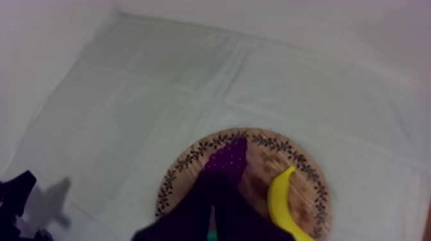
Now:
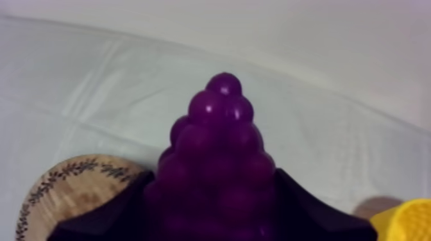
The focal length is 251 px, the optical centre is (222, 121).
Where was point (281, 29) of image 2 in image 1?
[384, 38]
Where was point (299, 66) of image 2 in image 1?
[394, 68]
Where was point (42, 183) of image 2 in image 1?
[191, 152]
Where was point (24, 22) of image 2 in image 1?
[147, 18]
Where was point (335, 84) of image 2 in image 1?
[419, 82]
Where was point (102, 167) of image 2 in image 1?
[254, 137]
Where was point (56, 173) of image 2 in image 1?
[206, 143]
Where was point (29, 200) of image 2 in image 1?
[175, 167]
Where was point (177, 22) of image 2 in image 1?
[304, 29]
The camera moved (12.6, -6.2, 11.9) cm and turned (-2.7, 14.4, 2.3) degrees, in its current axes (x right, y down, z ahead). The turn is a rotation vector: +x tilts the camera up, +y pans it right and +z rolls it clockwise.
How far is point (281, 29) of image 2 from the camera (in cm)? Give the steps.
Match in image 1: (384, 38)
Lens distortion: too large to triangulate
Depth ≈ 37.4 cm
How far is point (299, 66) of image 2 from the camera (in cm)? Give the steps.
Match in image 1: (394, 68)
Lens distortion: too large to triangulate
Depth ≈ 42.9 cm
